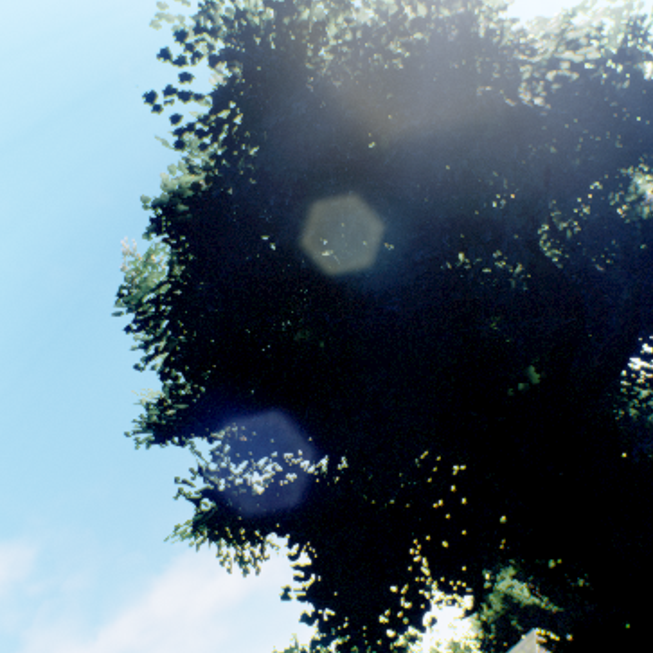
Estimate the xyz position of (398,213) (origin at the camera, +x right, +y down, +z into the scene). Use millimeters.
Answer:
(2117, -3385, 17292)

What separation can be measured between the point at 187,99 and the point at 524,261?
1094cm

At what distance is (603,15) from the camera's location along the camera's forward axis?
2102 cm

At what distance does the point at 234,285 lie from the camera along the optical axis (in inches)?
820

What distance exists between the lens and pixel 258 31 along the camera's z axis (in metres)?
14.0

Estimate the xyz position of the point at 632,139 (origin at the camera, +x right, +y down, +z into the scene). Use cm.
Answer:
(926, -569, 1789)

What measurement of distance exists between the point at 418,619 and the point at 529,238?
1440cm

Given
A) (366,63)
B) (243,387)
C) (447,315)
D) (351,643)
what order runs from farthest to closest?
(351,643) > (243,387) > (447,315) > (366,63)

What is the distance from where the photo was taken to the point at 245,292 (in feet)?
65.7

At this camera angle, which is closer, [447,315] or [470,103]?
[470,103]

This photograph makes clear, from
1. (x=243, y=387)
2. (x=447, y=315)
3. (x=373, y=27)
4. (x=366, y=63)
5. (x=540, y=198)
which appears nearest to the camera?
(x=366, y=63)

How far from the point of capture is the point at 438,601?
80.1 feet

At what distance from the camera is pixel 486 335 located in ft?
62.0

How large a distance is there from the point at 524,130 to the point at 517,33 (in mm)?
5934

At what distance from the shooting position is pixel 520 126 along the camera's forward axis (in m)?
20.6

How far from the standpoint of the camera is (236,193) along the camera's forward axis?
16.1m

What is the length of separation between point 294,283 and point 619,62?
13917 millimetres

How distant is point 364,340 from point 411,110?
11.2m

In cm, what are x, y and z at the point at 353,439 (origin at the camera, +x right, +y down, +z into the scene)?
(95, 411, 2092)

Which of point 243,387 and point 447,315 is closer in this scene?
point 447,315

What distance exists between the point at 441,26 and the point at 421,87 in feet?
6.39

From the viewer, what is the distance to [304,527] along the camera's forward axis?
20161 millimetres

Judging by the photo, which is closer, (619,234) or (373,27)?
(373,27)
